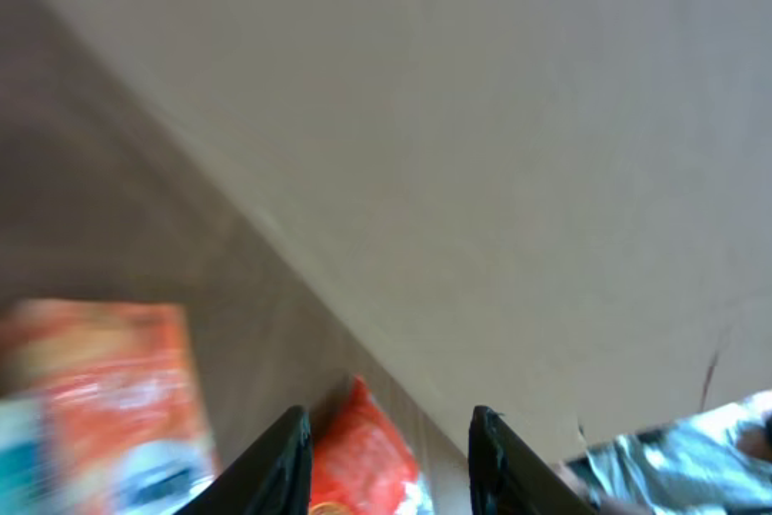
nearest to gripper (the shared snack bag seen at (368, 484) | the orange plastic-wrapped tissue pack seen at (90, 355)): The orange plastic-wrapped tissue pack.
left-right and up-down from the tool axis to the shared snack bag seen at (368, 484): 1.2 cm left; 12.8 cm down.
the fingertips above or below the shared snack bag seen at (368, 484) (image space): Above.
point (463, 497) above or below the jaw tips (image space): Below.
